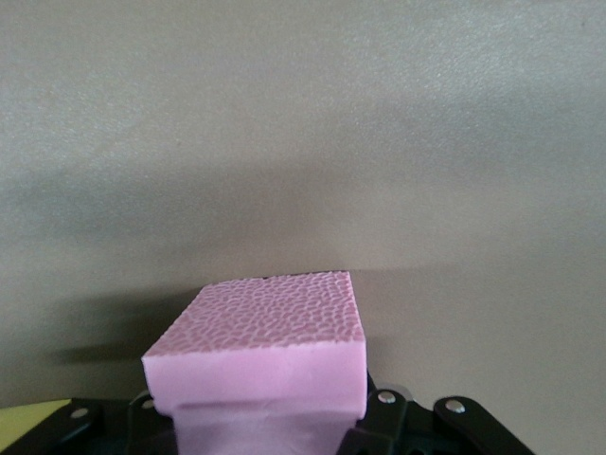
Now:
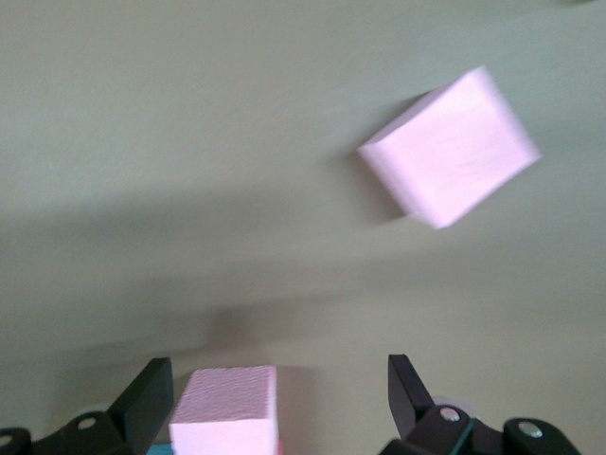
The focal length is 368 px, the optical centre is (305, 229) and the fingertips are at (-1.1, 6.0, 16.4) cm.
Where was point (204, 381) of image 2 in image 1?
[223, 295]
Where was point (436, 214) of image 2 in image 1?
out of view
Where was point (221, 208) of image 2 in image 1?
out of view
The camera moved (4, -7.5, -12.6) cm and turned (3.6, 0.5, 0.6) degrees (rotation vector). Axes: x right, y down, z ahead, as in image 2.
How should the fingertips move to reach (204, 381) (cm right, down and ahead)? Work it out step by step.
Match in image 1: (223, 295)
Lens distortion: small
Without the rotation = (223, 295) rotated by (-3.6, -0.5, -0.6) degrees = (219, 320)
Disparity in y = 320 - 381 = -61 px
Pixels from centre = 320 - 229 = 91 px
Depth = (focal length * move down - pixels from centre * move ahead) / disparity = (368 * (-7.5) - 91 * (-12.6)) / (-61) = (-2760 - (-1146.6)) / (-61) = -1613.4 / (-61) = 26.4 cm
Right of the camera = (x - centre x) * depth / focal length = (204 - 305) * 26.4 / 368 = -7.2 cm
Down from the camera = (y - centre y) * depth / focal length = (381 - 229) * 26.4 / 368 = 10.9 cm
From the fingertips = (right, down, depth) - fingertips = (-7.2, 10.9, 26.4) - (-1.1, 6.0, 16.4) = (-6.1, 4.9, 10.0) cm
Between the fingers? no
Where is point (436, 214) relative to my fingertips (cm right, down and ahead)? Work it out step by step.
Match in image 1: out of view, so can't triangulate
Depth ~ 20.3 cm
Right of the camera = (x - centre x) * depth / focal length = (436 - 305) * 20.3 / 368 = 7.2 cm
Down from the camera = (y - centre y) * depth / focal length = (214 - 229) * 20.3 / 368 = -0.8 cm
From the fingertips = (right, down, depth) - fingertips = (7.2, -0.8, 20.3) - (-1.1, 6.0, 16.4) = (8.3, -6.8, 3.9) cm
Between the fingers? no
